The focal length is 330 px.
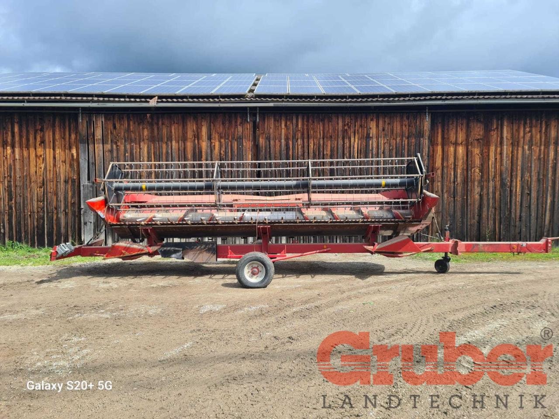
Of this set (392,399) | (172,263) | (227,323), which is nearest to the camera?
(392,399)

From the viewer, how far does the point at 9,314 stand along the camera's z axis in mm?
4652

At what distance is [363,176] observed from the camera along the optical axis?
242 inches

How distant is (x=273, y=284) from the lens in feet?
19.9

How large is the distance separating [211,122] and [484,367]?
8475mm

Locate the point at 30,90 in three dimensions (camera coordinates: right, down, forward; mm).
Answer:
(-7018, -3358, 9242)

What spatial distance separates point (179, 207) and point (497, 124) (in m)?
9.05

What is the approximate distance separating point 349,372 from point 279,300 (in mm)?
2212

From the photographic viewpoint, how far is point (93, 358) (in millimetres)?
3330

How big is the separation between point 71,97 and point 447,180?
10.9m

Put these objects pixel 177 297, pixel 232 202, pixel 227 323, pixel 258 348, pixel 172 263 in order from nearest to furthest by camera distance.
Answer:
pixel 258 348 < pixel 227 323 < pixel 177 297 < pixel 232 202 < pixel 172 263

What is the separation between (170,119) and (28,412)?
814cm

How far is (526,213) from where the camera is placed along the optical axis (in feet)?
31.1

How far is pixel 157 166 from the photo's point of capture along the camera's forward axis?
9.54 meters

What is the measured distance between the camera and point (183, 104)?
9102 millimetres

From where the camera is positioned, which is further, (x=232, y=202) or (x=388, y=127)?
(x=388, y=127)

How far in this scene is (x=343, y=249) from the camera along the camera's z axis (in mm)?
6363

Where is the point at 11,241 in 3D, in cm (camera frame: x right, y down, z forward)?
(-779, 92, 952)

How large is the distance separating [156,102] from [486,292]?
8873mm

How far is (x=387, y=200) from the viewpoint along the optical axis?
6.60m

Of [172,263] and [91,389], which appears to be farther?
[172,263]

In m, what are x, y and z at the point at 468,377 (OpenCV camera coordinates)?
(1.68, 1.50, 2.91)

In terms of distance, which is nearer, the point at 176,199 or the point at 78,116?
the point at 176,199
